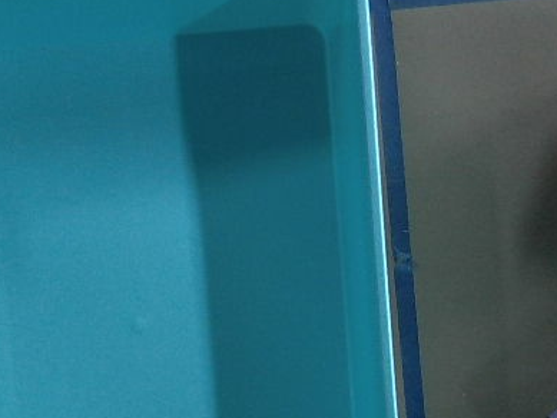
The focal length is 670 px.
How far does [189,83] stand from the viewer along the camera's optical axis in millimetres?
355

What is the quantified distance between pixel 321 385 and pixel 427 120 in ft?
0.49

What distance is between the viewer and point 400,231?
352mm

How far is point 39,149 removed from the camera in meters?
0.36

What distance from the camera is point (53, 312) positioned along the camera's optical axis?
355mm

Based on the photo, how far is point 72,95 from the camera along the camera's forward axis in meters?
0.36

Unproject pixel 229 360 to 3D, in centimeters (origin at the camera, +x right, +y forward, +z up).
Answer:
(-2.6, 35.1, -8.1)

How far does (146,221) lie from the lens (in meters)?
0.35

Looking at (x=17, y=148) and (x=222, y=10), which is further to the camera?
(x=17, y=148)

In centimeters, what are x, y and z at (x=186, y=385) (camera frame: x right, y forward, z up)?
(-4.9, 35.1, -9.5)

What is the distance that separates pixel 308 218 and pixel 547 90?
0.463 feet

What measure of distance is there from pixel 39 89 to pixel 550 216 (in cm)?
27.7

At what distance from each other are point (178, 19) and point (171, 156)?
0.07 m

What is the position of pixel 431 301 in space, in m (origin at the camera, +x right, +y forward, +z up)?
(0.081, 0.350, -0.049)

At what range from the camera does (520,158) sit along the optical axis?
0.35 metres

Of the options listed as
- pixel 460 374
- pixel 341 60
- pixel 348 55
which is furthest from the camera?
pixel 460 374

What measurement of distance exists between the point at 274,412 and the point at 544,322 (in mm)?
152

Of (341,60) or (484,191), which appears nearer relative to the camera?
(341,60)

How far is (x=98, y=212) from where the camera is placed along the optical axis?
356 millimetres

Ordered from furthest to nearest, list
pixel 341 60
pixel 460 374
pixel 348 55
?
pixel 460 374, pixel 341 60, pixel 348 55

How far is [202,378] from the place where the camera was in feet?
1.15

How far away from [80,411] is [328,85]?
218mm

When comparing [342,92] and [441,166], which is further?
[441,166]
